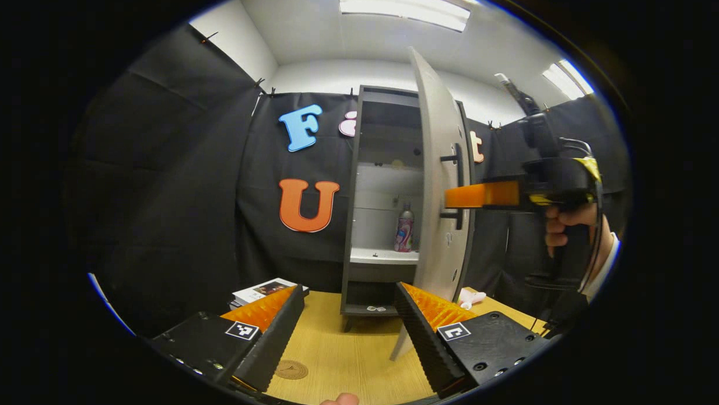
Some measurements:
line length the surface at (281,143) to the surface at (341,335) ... 1079 mm
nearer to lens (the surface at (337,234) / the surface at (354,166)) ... The surface at (354,166)
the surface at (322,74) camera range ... 1094 mm
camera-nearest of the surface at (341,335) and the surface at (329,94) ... The surface at (341,335)
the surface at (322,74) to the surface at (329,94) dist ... 328 mm
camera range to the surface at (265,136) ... 922 mm
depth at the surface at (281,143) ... 958 mm
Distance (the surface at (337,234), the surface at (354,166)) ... 479 mm
